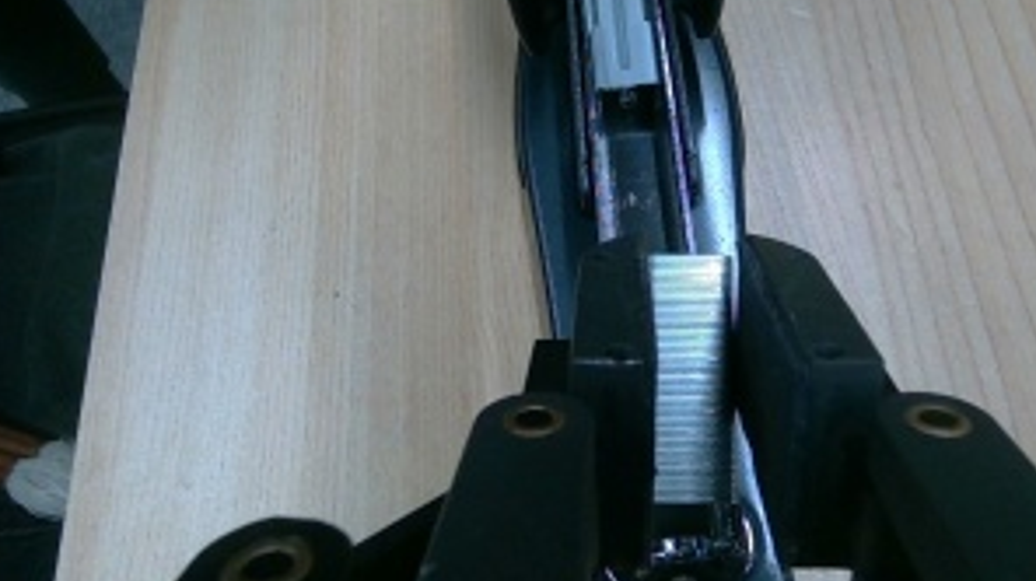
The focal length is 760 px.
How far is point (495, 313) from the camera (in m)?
0.175
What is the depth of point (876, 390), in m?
0.074
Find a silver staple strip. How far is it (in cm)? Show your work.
Position in the image: (687, 278)
Endpoints: (687, 256), (692, 501)
Apparent span = sqrt((692 - 687)^2 + (501 - 256)^2) = 245 px
Real span: about 3.1 cm
Depth = focal length * real span / apparent span = 760 * 3.1 / 245 = 9.6 cm
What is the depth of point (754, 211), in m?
0.182
